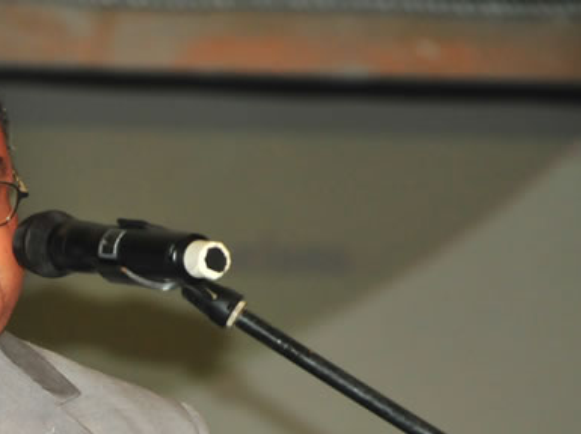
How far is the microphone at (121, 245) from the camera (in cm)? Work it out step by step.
Opposite edges: (13, 241), (231, 260)
Physical size parallel to the image plane ≈ 13.9 cm
Size in pixels = √((231 - 13)² + (260 - 241)²) = 219 px
Focal length ≈ 4910 px
Depth = focal length · physical size / size in pixels = 4910 · 13.9 / 219 = 311.6 cm
